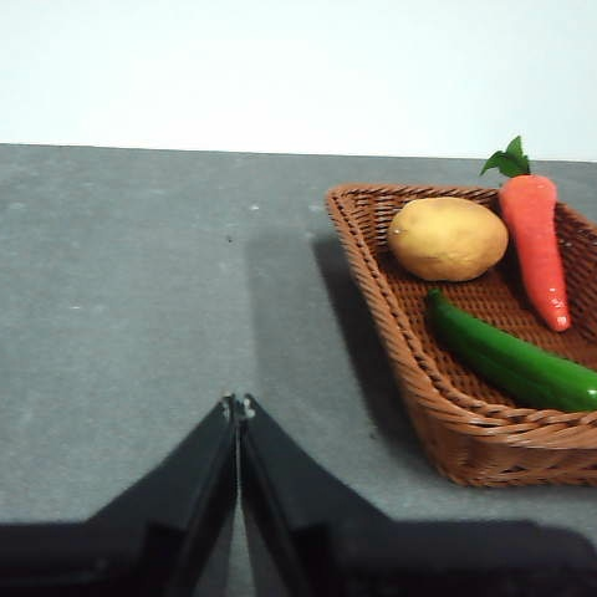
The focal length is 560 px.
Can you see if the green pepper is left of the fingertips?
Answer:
no
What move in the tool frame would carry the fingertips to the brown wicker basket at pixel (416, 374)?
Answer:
8.1 centimetres right, 5.1 centimetres down and 11.4 centimetres forward
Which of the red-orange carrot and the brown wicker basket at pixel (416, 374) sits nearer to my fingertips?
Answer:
the brown wicker basket
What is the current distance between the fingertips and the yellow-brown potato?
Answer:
30.0 centimetres
